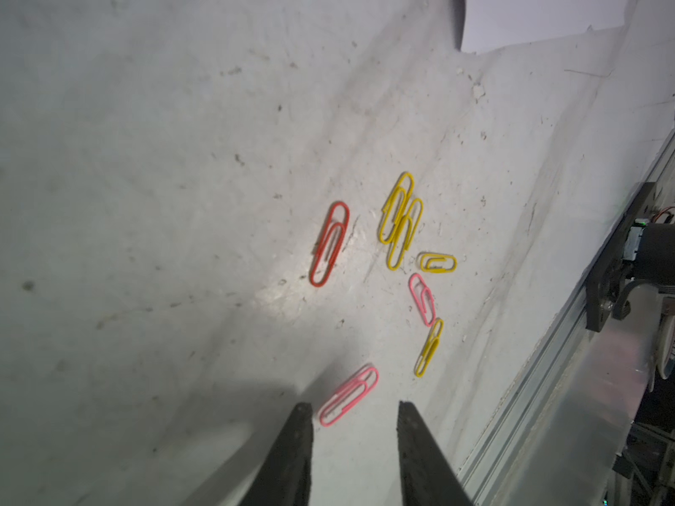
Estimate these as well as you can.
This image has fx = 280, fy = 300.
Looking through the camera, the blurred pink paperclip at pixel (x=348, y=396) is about 0.111 m away.
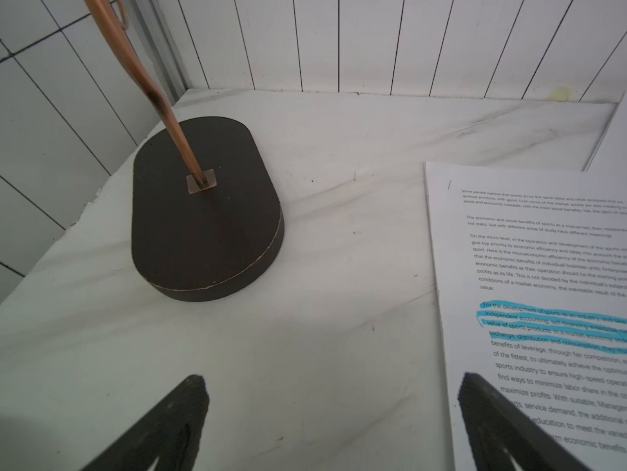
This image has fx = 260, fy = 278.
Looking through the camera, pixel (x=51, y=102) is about 0.278 m away.
